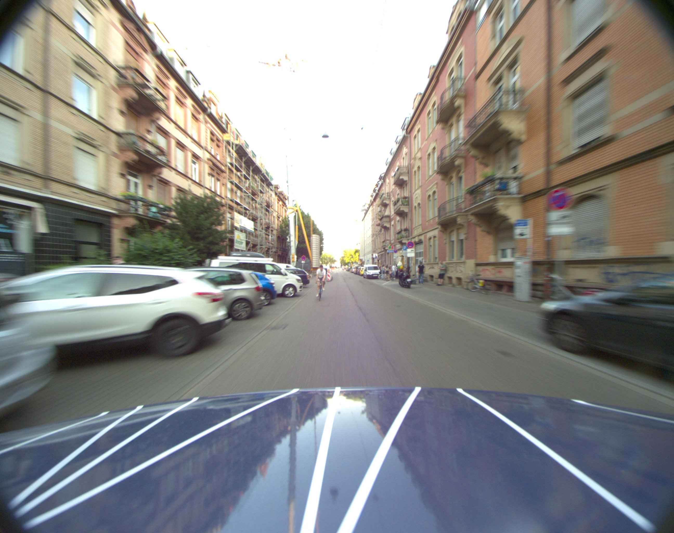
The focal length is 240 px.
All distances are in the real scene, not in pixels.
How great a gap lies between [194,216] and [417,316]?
1353 cm

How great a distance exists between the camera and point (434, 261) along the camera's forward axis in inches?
759

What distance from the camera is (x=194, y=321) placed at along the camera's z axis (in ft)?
13.7

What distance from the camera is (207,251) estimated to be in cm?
1546

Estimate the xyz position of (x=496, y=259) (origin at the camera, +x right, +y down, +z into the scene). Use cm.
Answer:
(764, -44, 1145)

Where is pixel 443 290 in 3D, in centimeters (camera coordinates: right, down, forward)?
(642, 133, 1450)

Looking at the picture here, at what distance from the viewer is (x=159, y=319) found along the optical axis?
3.93m

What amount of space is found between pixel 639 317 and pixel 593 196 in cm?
634

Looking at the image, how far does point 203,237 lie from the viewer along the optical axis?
15.3 meters

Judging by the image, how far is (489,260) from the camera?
11.8 meters

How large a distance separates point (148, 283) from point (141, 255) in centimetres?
1093

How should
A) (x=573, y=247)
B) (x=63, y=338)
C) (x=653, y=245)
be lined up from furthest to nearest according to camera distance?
(x=573, y=247)
(x=653, y=245)
(x=63, y=338)

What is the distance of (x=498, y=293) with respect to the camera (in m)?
11.3

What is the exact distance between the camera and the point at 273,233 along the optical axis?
147 feet

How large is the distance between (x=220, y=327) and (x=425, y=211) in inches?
789

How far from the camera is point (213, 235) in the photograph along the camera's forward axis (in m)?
15.3

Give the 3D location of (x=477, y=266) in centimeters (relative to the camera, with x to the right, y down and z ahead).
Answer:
(748, -15, 1276)

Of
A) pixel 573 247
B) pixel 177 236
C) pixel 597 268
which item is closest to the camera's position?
pixel 597 268

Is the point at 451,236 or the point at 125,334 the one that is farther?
the point at 451,236

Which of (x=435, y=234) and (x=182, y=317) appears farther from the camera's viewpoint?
(x=435, y=234)

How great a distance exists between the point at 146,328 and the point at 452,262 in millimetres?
15894

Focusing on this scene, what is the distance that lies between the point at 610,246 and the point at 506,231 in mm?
4473

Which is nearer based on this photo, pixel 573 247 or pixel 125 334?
pixel 125 334
